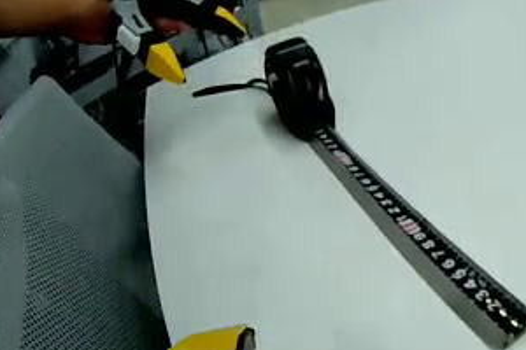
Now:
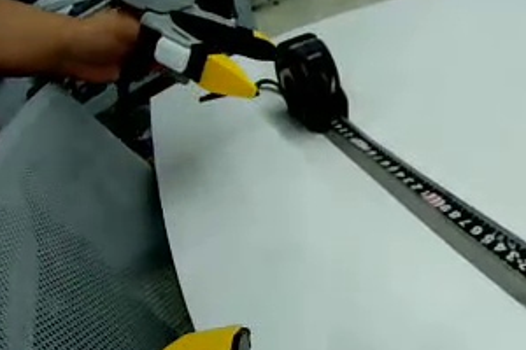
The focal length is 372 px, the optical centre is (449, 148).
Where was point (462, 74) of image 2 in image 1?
[456, 85]
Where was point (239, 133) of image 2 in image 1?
[227, 133]
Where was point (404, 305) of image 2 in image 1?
[367, 335]
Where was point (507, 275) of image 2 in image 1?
[475, 315]
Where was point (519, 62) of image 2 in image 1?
[518, 74]
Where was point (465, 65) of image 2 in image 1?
[461, 75]
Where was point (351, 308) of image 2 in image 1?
[316, 333]
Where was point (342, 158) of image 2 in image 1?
[324, 170]
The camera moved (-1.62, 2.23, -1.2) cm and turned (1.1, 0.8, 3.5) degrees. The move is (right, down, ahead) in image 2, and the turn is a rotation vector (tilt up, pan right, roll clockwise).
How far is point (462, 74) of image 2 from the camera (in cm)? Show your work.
In image 1: (456, 85)
Lens distortion: small
Corrected for the turn = (456, 85) rotated by (-1.1, -0.8, -3.5) degrees = (447, 92)
Disparity in y = 92 - 74 = 18 px
Pixels from centre = 92 - 148 = -56 px
Depth = (focal length * move down - pixels from centre * move ahead) / disparity = (372 * 2.23 - (-56) * (-1.2)) / 18 = (829.56 - 67.2) / 18 = 762.36 / 18 = 42.4 cm
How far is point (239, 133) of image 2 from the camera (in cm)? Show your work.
In image 1: (227, 133)
Lens distortion: too large to triangulate
Depth by eye: about 36.3 cm
